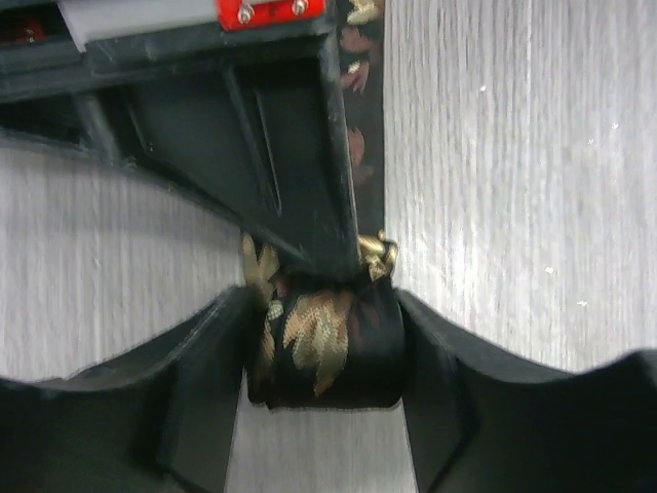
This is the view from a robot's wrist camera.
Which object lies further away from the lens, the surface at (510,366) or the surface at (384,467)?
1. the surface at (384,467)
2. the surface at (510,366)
1.

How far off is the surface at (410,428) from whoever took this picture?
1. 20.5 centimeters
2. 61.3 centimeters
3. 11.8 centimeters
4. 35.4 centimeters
3.

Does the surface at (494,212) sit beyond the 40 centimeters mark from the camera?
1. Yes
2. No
2.

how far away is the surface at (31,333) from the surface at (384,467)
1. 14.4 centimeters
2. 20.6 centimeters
1.

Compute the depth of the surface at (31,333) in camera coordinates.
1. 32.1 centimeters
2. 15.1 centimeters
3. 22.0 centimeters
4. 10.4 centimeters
2.

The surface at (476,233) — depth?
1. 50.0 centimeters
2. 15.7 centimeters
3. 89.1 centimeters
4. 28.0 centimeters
2.

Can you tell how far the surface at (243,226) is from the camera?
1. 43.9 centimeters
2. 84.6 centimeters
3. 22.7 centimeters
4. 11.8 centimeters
4.

